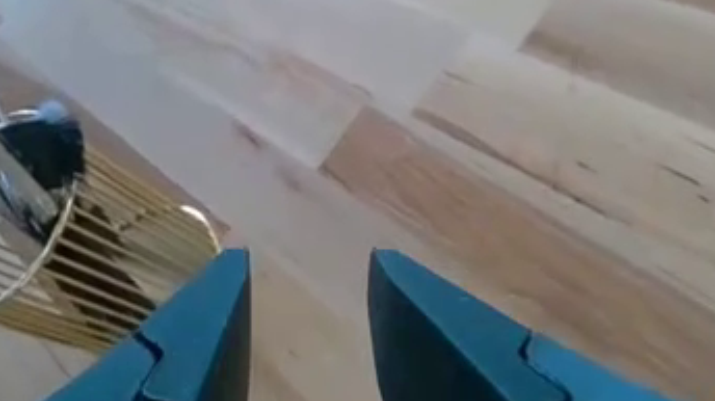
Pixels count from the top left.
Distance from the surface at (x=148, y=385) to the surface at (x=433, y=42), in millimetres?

272 mm.

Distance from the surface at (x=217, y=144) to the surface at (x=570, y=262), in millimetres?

173 mm.

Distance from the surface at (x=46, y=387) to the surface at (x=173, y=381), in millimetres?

294 mm.

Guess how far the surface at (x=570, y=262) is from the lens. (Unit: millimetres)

258 mm.

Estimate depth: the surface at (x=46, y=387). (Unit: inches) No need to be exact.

12 in.

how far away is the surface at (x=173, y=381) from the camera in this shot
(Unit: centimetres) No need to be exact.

6 cm.

